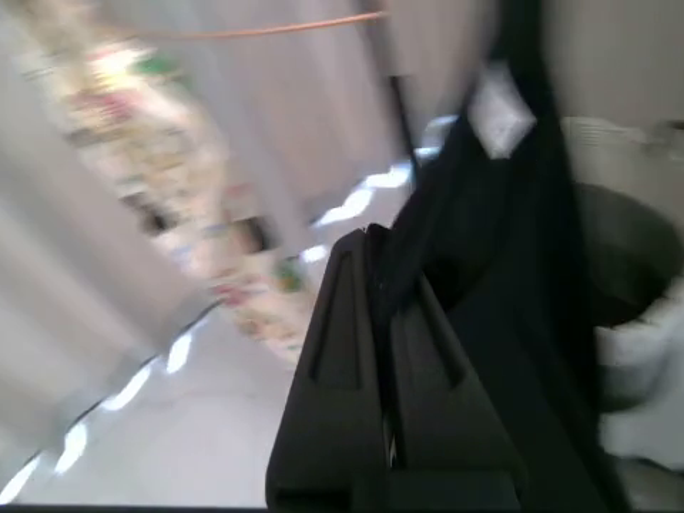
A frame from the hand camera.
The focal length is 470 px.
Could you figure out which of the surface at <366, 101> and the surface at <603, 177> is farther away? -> the surface at <366, 101>
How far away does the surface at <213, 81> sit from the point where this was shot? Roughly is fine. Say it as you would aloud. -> one hundred fourteen centimetres
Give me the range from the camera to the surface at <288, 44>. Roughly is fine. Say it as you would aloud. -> one hundred twenty-five centimetres
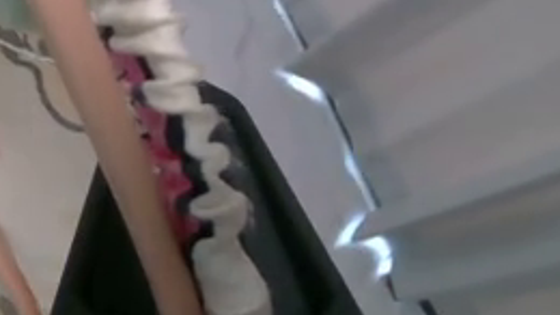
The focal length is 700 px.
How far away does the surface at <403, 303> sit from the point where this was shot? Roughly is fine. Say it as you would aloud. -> one hundred fifty-seven centimetres
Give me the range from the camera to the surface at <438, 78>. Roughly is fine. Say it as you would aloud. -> one hundred forty-six centimetres
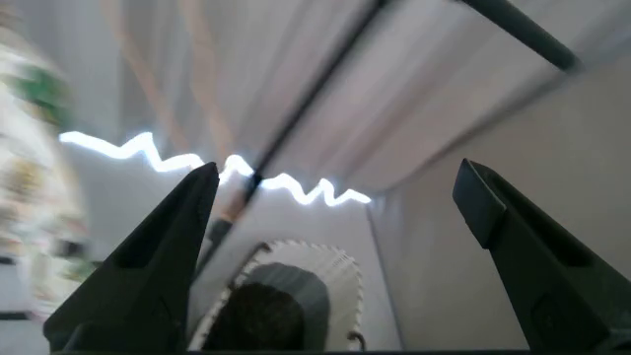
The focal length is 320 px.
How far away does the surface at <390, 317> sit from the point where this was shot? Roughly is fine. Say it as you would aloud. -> one hundred thirty-seven centimetres
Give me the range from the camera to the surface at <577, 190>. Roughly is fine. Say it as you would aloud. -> ninety-five centimetres
